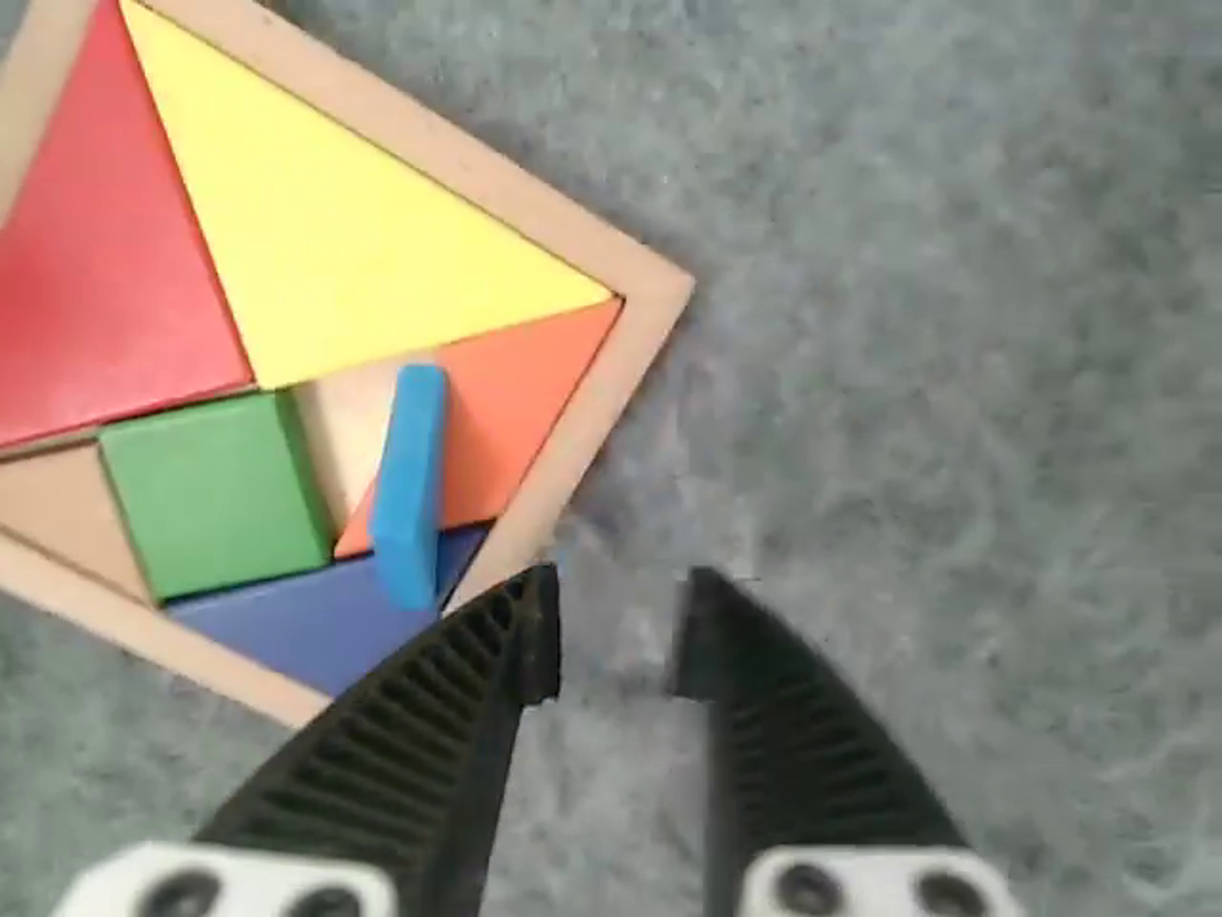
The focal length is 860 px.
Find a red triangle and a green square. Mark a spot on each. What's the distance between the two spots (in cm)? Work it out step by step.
Red triangle: at (510, 377), depth ≈ 16.4 cm
Green square: at (214, 478), depth ≈ 16.5 cm
Gap in the image plane ≈ 6.0 cm
Depth gap = 16.5 − 16.4 = 0.1 cm
Straight-line distance = √(gap in the image plane² + depth gap²) = √(6.0² + 0.1²) = 6.0 cm
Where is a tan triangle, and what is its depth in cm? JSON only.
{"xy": [58, 505], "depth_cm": 16.6}
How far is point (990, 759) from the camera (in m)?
0.201
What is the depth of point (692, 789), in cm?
20.0
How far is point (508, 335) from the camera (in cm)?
16.1
